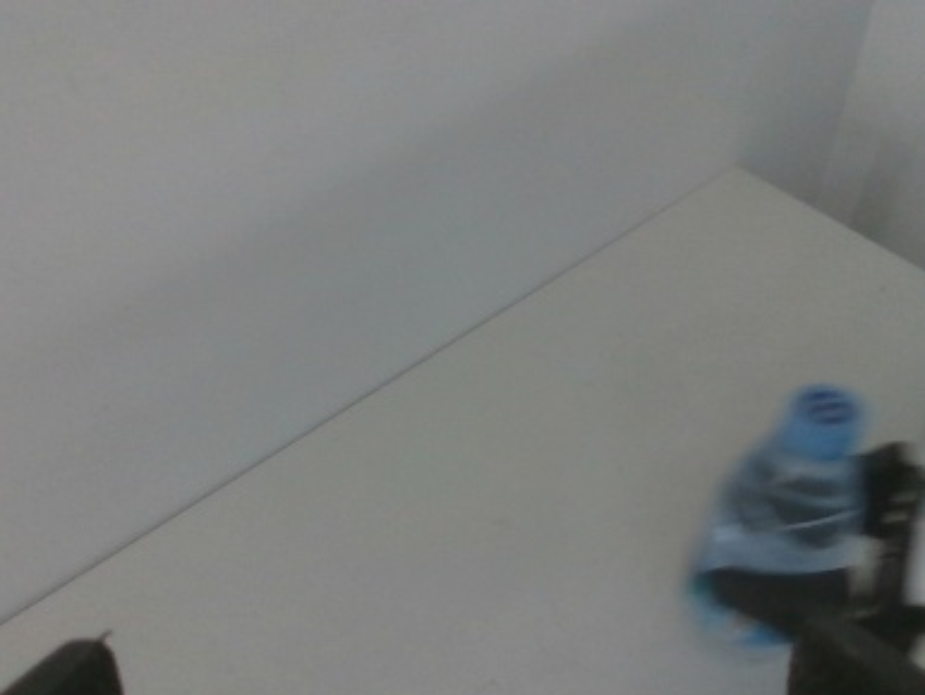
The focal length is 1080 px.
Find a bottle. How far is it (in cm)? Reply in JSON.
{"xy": [784, 528], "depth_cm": 48.7}
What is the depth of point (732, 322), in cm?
76.3
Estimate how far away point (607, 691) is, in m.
0.590
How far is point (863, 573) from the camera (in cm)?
47.2
